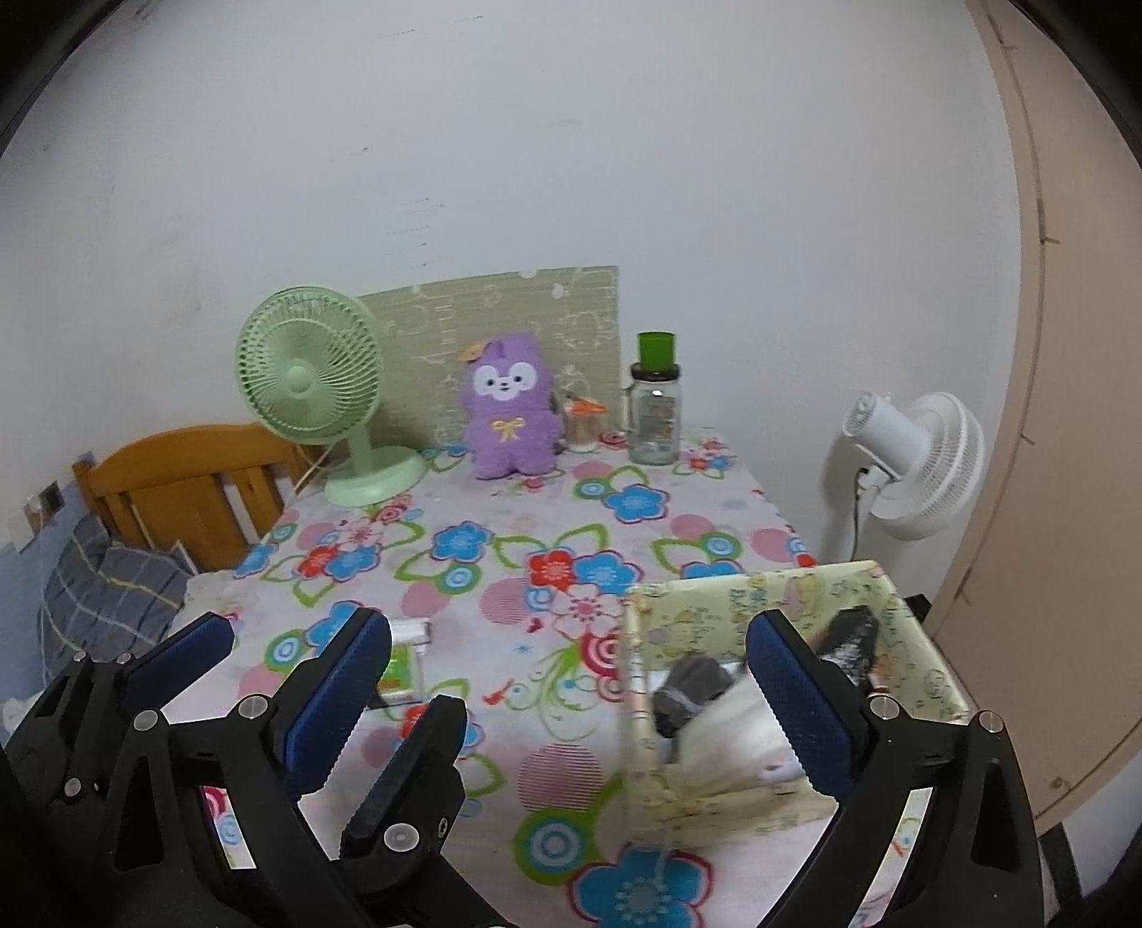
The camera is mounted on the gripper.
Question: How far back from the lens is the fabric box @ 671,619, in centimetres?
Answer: Maybe 28.6cm.

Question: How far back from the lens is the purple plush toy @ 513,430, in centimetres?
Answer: Maybe 61.0cm.

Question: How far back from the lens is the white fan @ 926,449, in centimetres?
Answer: Maybe 57.7cm.

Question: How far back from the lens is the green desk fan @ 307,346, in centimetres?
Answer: Maybe 43.9cm.

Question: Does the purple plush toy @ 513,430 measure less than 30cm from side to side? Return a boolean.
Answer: True

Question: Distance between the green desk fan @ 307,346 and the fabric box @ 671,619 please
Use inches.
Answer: The distance is about 19.1in.

